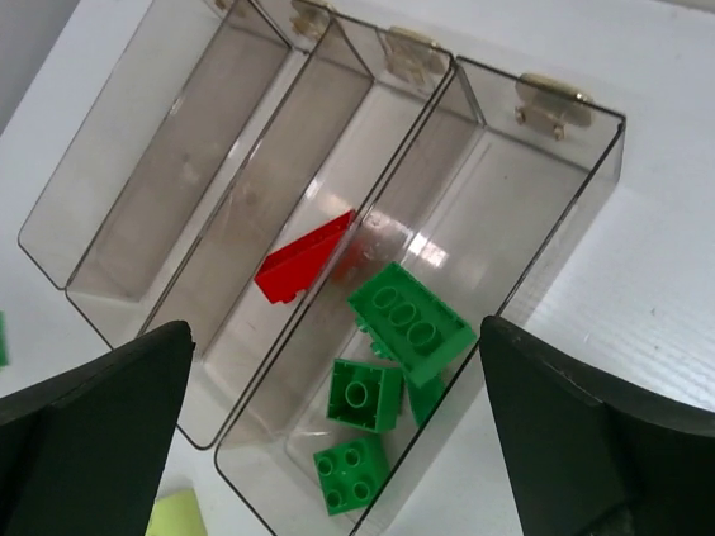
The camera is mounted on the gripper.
estimated depth of the red lego @ <306, 259>: 274 mm
closer: the spot at pixel <491, 426> or the spot at pixel <17, 165>: the spot at pixel <491, 426>
estimated depth of the spot at pixel <576, 453>: 88 mm
the spot at pixel <446, 56> depth estimate: 231 mm
farther from viewpoint the spot at pixel <28, 492> vs the spot at pixel <363, 219>: the spot at pixel <363, 219>
the spot at pixel <317, 251> depth from viewpoint: 271 mm
